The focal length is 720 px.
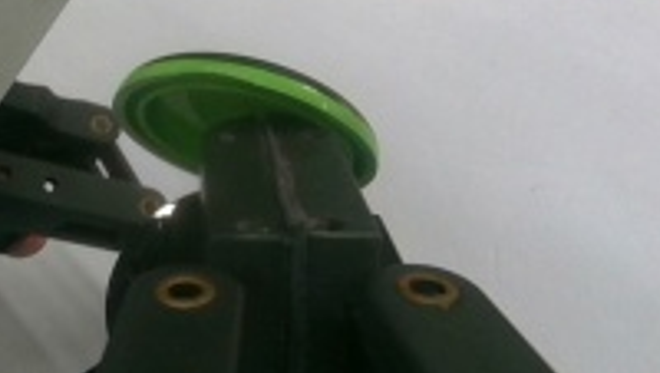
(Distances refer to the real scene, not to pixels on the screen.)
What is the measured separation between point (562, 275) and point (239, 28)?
0.150m

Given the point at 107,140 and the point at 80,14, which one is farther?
the point at 80,14

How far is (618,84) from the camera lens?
268 mm

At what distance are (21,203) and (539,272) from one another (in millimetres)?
156

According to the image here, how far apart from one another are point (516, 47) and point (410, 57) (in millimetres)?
38

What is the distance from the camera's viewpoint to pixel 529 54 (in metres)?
0.276

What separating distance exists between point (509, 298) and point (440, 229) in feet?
0.094

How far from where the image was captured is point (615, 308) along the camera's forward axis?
0.224 metres

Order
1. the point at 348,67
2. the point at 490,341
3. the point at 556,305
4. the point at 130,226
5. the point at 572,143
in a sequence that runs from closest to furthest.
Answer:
the point at 490,341 < the point at 130,226 < the point at 556,305 < the point at 572,143 < the point at 348,67

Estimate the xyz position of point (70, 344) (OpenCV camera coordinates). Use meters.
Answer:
(-0.080, 0.050, 0.216)

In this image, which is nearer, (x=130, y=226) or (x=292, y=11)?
(x=130, y=226)

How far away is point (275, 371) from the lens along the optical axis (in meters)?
0.094

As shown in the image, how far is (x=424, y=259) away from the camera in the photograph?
23.2 centimetres

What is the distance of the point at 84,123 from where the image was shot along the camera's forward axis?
0.501 ft

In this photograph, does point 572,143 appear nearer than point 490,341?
No

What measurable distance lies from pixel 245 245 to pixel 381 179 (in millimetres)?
160

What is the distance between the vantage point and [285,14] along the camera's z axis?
291 millimetres

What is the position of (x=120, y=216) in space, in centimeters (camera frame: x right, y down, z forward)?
(-4.4, 0.6, 14.7)

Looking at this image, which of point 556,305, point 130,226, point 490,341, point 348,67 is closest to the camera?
point 490,341

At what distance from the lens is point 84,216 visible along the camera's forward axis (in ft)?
0.468

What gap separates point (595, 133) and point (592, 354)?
0.077 m

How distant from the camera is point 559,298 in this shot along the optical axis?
226 mm

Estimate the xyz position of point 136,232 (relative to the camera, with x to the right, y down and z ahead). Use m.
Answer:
(-0.042, 0.010, 0.151)
